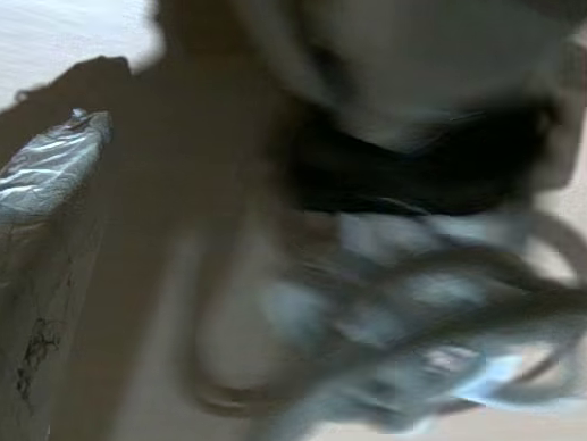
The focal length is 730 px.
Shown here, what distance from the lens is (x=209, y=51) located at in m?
0.177

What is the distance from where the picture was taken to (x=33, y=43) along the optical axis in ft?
0.581

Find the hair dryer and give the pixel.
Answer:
(410, 7)

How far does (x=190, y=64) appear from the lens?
0.179 metres

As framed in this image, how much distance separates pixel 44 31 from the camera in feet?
0.576

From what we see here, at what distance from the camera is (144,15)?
0.576 feet

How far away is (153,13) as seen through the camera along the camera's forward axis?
0.175m
